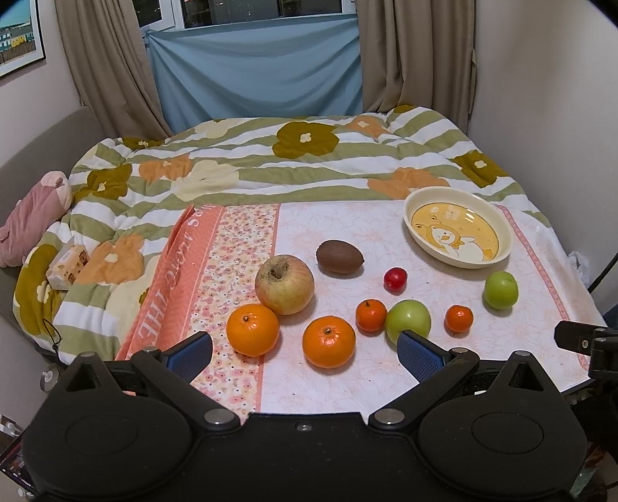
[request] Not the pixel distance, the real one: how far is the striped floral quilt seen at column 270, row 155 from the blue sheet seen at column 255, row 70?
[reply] approx. 0.707 m
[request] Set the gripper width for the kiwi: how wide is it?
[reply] approx. 0.067 m
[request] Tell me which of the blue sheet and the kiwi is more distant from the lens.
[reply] the blue sheet
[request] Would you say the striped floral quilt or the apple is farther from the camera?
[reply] the striped floral quilt
